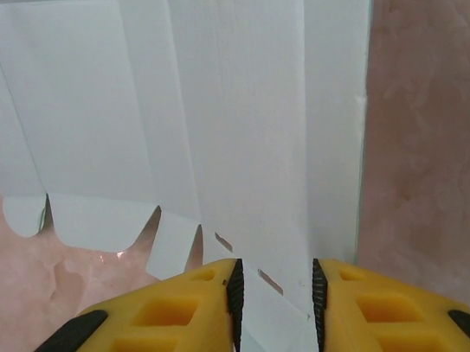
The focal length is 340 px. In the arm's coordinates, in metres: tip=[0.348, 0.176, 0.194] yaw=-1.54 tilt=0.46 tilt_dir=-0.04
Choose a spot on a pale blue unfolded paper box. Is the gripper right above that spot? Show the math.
Pale blue unfolded paper box: at (216, 92)
Where the gripper would land: (274, 232)
Error right in the image ≈ -0.026 m
Error up in the image ≈ 0.062 m
Image right, in the arm's axes = (cos(yaw), sin(yaw)) = (cos(-1.54), sin(-1.54)) = (0.031, -1.000)
Image up, in the arm's axes = (-sin(yaw), cos(yaw)) = (1.000, 0.031)
Move = error right × image right + error up × image up = -0.026 × (0.031, -1.000) + 0.062 × (1.000, 0.031) = (0.061, 0.028) m
Target = tip + move = (0.348, 0.176) + (0.061, 0.028) = (0.409, 0.204) m
Length of the move = √(0.061² + 0.028²) = 0.067 m
Lined up (within 0.02 m)? 0.067 ≥ 0.02, so no
